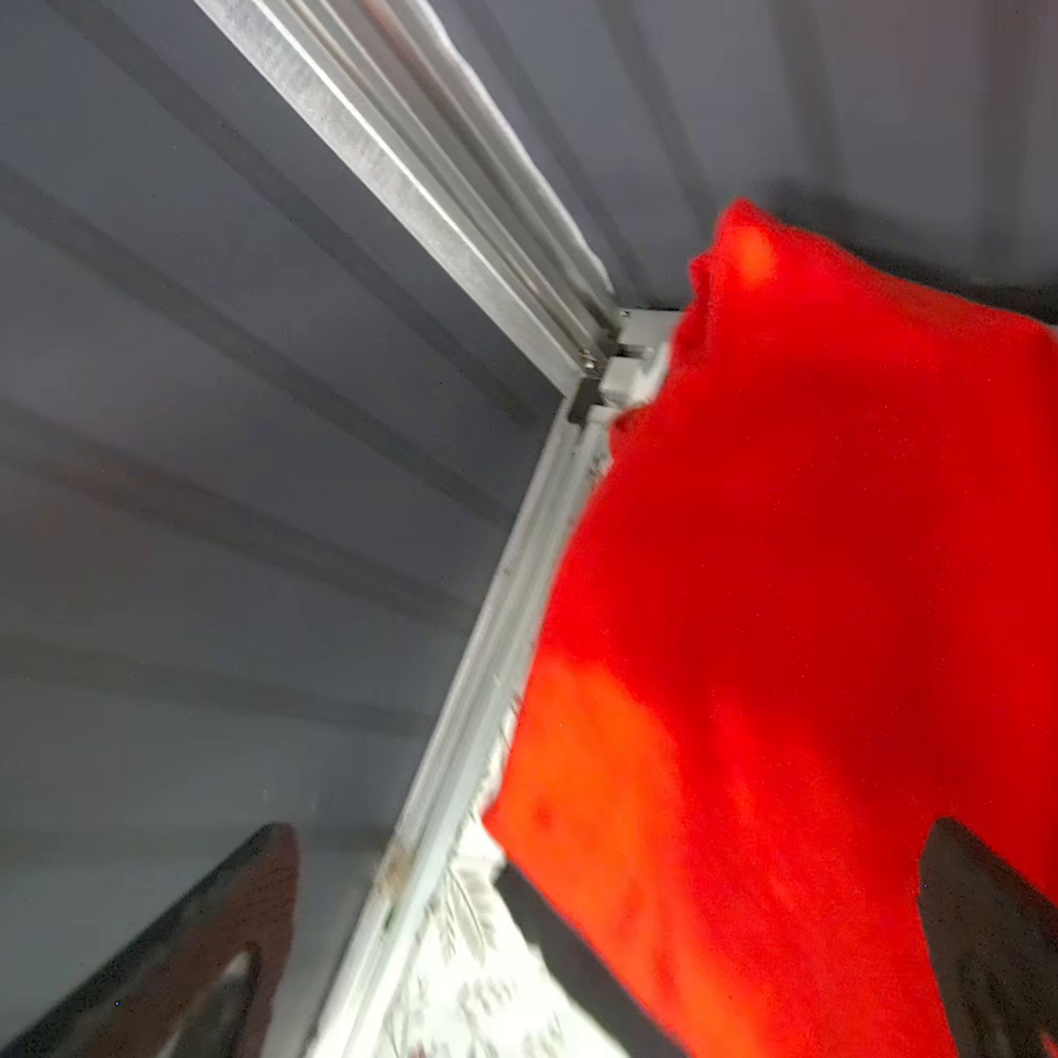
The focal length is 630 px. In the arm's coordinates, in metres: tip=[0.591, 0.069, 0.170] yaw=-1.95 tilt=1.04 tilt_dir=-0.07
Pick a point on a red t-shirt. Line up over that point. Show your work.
Red t-shirt: at (968, 570)
Going straight down, the gripper lands at: (729, 863)
Gap right in the image ≈ 0.065 m
Gap up in the image ≈ 0.059 m
Image right, in the arm's axes = (cos(yaw), sin(yaw)) = (cos(-1.95), sin(-1.95)) = (-0.370, -0.929)
Image up, in the arm's axes = (-sin(yaw), cos(yaw)) = (0.929, -0.370)
Move = gap right × image right + gap up × image up = 0.065 × (-0.370, -0.929) + 0.059 × (0.929, -0.370) = (0.031, -0.082) m
Goal = tip + move = (0.591, 0.069) + (0.031, -0.082) = (0.622, -0.013) m
Length of the move = √(0.031² + (-0.082)²) = 0.088 m
Lined up to begin with (within 0.02 m)? 0.088 ≥ 0.02, so no
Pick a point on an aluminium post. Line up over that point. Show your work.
Aluminium post: at (388, 164)
Going straight down, the gripper lands at: (729, 863)
Gap right in the image ≈ -0.110 m
Gap up in the image ≈ 0.248 m
Image right, in the arm's axes = (cos(yaw), sin(yaw)) = (cos(-1.95), sin(-1.95)) = (-0.370, -0.929)
Image up, in the arm's axes = (-sin(yaw), cos(yaw)) = (0.929, -0.370)
Move = gap right × image right + gap up × image up = -0.110 × (-0.370, -0.929) + 0.248 × (0.929, -0.370) = (0.271, 0.010) m
Goal = tip + move = (0.591, 0.069) + (0.271, 0.010) = (0.862, 0.079) m
Length of the move = √(0.271² + 0.010²) = 0.271 m
Lined up to begin with (within 0.02 m)? 0.271 ≥ 0.02, so no
